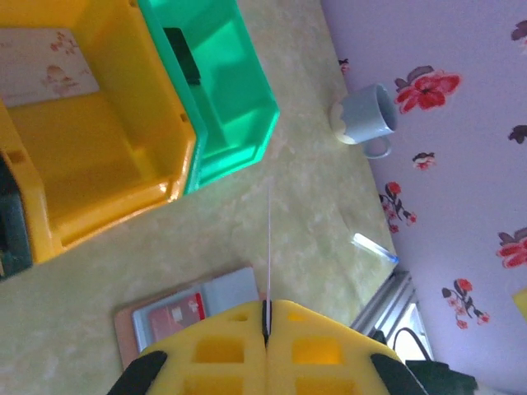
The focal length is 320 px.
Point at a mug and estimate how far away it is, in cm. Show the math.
Position in the image: (363, 117)
Opposite edges: (351, 93), (383, 156)
Apparent size = sqrt((383 - 351)^2 + (156 - 93)^2) = 71 px
Actual size: about 12.5 cm
Distance from the camera = focal length * actual size / apparent size = 320 * 12.5 / 71 = 56.3 cm
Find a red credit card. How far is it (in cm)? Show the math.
Position in the image: (169, 318)
Opposite edges: (151, 327), (203, 307)
Apparent size = sqrt((203 - 151)^2 + (327 - 307)^2) = 56 px
Actual size: about 5.1 cm
Distance from the camera = focal length * actual size / apparent size = 320 * 5.1 / 56 = 29.1 cm
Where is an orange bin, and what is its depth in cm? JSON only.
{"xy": [94, 160], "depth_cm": 26.1}
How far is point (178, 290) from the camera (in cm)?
29.9
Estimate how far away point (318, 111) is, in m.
0.567
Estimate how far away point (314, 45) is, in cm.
61.0
